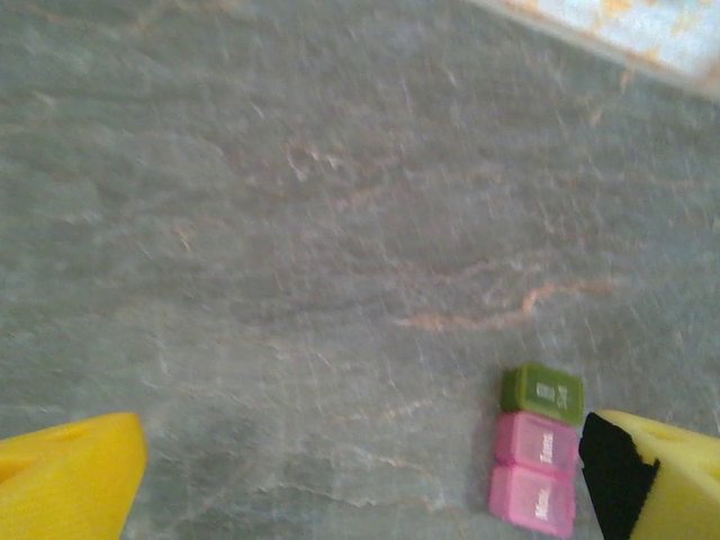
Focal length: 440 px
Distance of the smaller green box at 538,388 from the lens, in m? 0.252 metres.
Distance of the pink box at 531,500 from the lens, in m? 0.230 metres.
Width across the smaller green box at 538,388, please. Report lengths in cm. 2.8 centimetres.
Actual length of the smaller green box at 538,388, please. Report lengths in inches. 1.8 inches.
